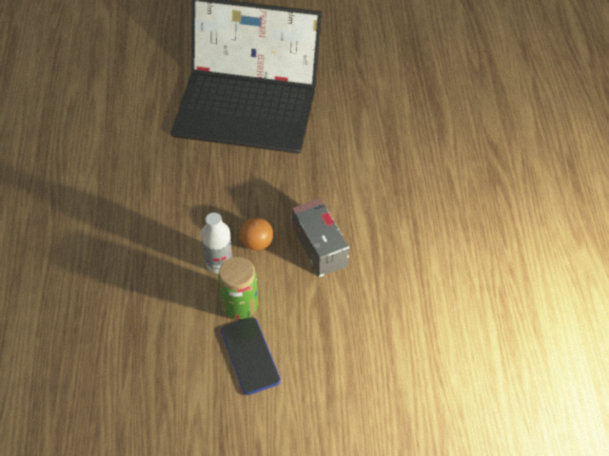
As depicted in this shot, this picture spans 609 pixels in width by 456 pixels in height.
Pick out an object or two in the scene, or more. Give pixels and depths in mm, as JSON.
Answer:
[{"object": "phone", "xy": [250, 356], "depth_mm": 1774}, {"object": "jar", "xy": [238, 288], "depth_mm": 1737}]

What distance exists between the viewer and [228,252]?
6.091 feet

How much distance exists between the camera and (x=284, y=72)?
217.9 cm

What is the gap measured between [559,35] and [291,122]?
0.73 meters

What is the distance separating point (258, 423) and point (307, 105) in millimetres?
793

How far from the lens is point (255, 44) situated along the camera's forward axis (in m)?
2.15

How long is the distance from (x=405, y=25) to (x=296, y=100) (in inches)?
15.26

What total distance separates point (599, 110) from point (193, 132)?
3.105 feet

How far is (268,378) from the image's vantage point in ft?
5.73

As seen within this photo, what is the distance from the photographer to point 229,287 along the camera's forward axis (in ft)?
5.70

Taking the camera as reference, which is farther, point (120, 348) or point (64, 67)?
point (64, 67)

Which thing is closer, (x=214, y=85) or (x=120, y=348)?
(x=120, y=348)

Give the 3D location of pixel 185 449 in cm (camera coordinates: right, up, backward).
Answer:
(-21.6, -40.2, -167.2)

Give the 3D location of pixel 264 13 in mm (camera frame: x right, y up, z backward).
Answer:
(-93, 491, -2115)

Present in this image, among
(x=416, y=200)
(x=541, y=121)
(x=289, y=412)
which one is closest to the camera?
(x=289, y=412)

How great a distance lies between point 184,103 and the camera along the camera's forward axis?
2.16 metres

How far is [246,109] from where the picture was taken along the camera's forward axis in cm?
214.4

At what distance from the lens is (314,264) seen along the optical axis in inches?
74.49
